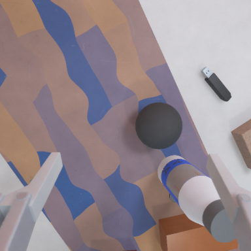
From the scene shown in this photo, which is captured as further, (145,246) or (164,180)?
(145,246)

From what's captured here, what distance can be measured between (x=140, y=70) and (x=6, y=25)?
5.85 inches

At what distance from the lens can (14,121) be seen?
0.768ft

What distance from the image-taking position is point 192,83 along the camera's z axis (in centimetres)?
25.8

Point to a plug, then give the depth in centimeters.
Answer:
[216,84], 25.2 centimeters

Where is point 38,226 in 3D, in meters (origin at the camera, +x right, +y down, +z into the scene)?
(-0.107, 0.124, 0.257)

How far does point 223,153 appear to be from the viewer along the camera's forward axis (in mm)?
280

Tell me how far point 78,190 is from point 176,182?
12.2 cm

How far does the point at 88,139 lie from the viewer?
24.9 centimetres

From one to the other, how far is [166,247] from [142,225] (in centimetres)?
3.9

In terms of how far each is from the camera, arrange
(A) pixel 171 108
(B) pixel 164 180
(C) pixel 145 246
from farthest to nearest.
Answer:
(C) pixel 145 246 → (B) pixel 164 180 → (A) pixel 171 108

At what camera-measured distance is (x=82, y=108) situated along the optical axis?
24.2cm

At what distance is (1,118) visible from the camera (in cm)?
23.2

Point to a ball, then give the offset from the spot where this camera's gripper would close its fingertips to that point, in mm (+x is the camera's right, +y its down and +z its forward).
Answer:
(159, 125), offset (28, -24, 62)

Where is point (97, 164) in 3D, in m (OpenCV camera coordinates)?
(-0.034, 0.048, 0.255)

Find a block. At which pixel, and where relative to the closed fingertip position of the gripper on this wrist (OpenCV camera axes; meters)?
(189, 236), offset (0.074, 0.115, 0.110)

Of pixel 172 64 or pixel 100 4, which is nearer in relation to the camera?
pixel 100 4

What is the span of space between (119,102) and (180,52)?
9.7cm

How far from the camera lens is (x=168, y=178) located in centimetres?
22.9

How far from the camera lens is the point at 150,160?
0.867 feet

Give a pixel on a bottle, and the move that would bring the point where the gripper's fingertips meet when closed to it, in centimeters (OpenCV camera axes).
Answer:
(196,197), offset (5.7, 4.0, 3.6)
